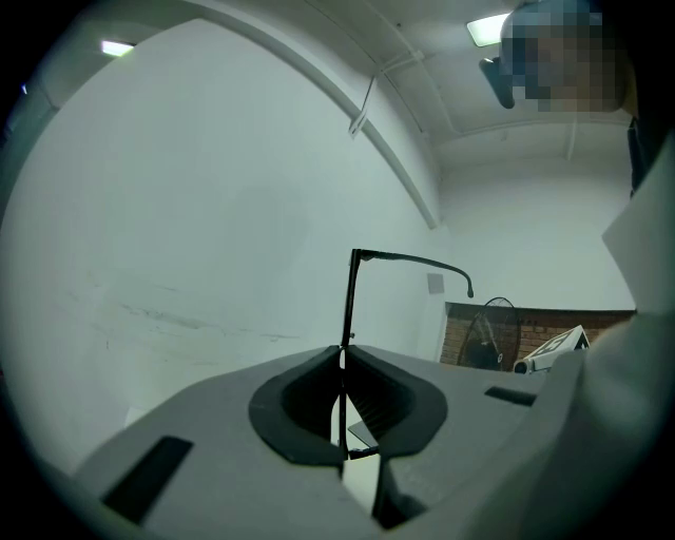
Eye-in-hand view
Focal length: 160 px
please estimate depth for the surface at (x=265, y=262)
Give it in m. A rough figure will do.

0.44 meters

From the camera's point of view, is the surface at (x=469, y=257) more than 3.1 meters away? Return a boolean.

False

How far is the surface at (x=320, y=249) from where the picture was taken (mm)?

567 millimeters

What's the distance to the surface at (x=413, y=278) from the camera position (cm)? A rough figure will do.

116 centimeters

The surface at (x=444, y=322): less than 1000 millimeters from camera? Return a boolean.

False

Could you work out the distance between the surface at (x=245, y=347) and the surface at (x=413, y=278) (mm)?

1153 millimeters

